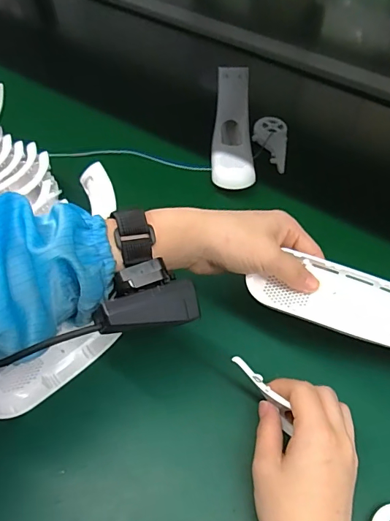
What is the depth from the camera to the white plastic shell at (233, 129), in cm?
53.4
